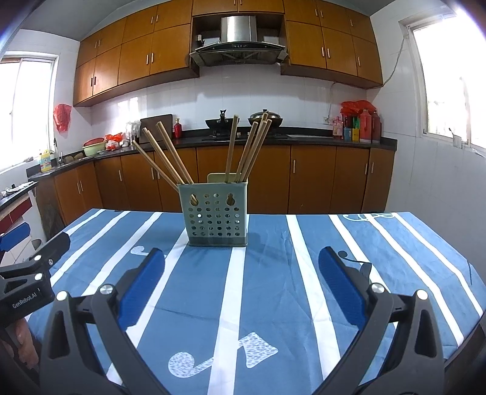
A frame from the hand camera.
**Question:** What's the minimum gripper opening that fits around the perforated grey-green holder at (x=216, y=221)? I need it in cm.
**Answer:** 12.9 cm.

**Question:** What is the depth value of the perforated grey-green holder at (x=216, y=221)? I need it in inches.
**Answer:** 14.6 in.

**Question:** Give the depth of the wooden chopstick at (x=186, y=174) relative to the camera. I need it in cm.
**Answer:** 33.2 cm.

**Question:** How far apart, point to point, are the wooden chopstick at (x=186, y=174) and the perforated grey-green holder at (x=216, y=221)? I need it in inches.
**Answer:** 4.3 in.

